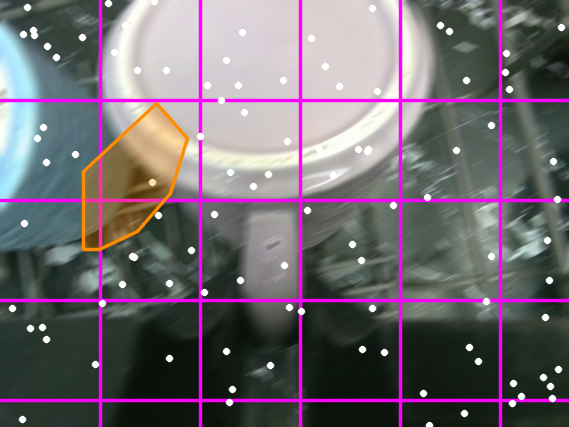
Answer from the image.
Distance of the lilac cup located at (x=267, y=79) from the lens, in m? 0.105 m
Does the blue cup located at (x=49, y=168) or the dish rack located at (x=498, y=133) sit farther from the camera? The dish rack
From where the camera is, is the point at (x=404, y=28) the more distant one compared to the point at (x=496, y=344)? Yes
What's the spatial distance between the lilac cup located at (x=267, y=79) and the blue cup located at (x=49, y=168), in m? 0.102 m
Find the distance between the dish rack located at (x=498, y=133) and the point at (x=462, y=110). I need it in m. 0.024 m
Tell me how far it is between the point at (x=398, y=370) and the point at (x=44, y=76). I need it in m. 0.166 m
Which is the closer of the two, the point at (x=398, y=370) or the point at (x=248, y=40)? The point at (x=398, y=370)
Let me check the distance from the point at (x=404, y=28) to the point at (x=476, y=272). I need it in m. 0.145 m
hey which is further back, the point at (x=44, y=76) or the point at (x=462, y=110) The point at (x=462, y=110)
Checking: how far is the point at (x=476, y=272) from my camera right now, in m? 0.193 m
